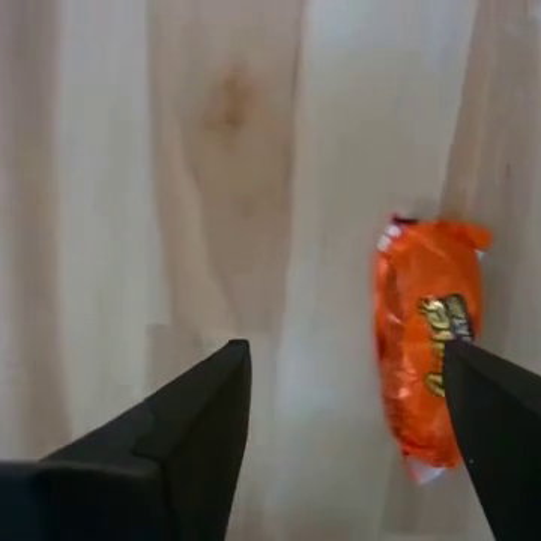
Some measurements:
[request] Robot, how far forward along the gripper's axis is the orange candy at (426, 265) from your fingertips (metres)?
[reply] 0.035
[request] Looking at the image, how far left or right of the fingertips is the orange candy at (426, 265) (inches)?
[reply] right: 1.0
